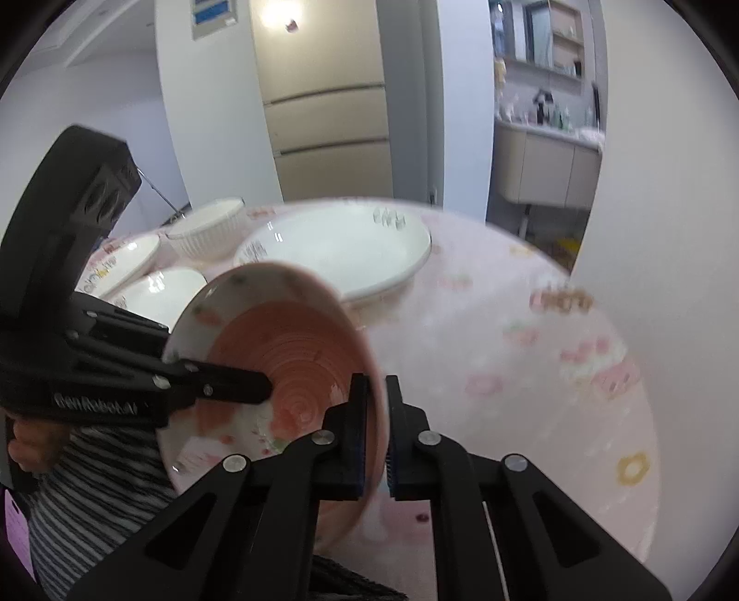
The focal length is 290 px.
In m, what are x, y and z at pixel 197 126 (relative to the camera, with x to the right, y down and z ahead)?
(-1.133, -1.213, 1.348)

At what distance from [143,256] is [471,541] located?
563mm

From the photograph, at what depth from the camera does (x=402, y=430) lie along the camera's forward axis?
80 millimetres

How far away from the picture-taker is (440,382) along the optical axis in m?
0.18

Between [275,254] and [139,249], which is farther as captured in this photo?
[139,249]

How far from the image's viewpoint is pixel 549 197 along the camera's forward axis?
1.22m

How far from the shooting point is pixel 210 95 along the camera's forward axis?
1214 millimetres

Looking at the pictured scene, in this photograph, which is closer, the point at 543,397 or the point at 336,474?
the point at 336,474

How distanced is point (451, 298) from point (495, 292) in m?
0.04

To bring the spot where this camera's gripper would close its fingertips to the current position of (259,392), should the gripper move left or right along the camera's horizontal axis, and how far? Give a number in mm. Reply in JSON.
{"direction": "left", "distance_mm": 50}

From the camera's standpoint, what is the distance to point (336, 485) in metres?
0.06

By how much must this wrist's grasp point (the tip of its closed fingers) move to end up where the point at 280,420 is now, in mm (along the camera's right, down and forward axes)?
(-47, 22, 8)

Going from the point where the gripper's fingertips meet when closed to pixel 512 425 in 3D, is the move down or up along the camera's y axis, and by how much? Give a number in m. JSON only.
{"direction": "down", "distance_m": 0.036}

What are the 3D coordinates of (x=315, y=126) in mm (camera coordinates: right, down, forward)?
(-220, -768, 1008)

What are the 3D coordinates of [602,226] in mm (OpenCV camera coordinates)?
(331, -117, 286)

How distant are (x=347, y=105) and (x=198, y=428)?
4.008ft

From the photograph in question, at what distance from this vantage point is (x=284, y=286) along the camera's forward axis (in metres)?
0.11

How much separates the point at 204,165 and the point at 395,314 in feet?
6.62

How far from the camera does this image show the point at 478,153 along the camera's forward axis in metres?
1.12

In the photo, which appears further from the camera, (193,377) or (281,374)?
(281,374)

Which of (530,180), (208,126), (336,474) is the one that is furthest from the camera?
(208,126)

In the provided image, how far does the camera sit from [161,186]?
2534mm

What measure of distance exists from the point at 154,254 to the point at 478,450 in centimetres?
45.6

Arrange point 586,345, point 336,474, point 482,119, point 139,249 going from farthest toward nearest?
point 482,119 → point 139,249 → point 586,345 → point 336,474

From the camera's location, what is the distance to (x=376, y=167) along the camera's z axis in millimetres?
1135

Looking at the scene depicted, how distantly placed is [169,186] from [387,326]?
12.522 ft

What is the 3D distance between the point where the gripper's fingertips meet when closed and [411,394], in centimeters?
5.8
